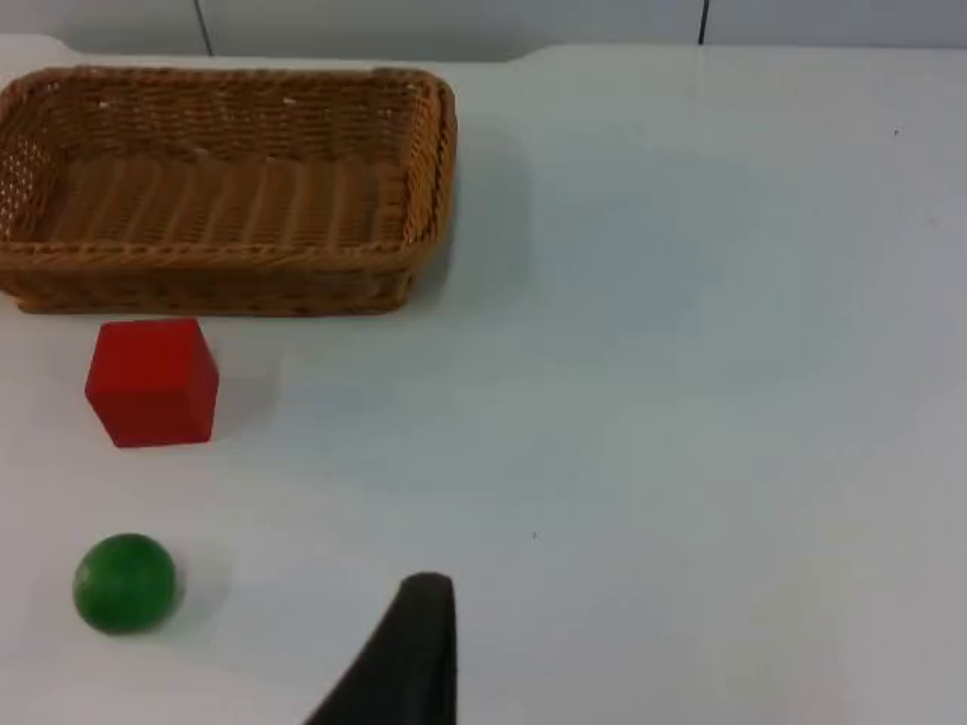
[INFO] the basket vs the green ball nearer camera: The green ball
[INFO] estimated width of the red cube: 68 mm
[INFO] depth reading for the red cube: 460 mm
